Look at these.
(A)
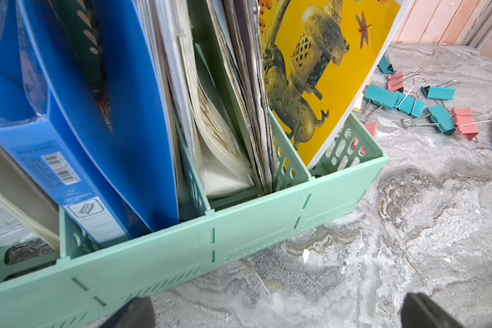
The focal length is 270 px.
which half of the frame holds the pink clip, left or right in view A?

right

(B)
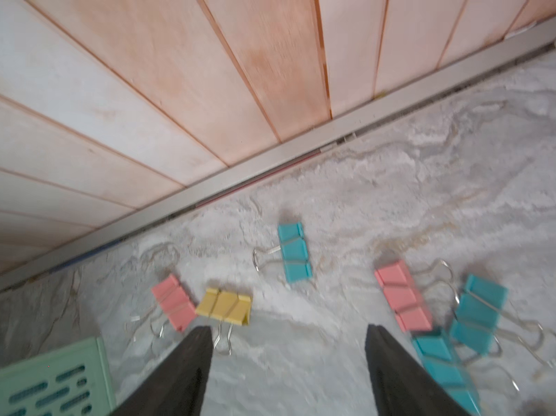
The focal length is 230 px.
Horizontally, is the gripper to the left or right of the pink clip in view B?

left

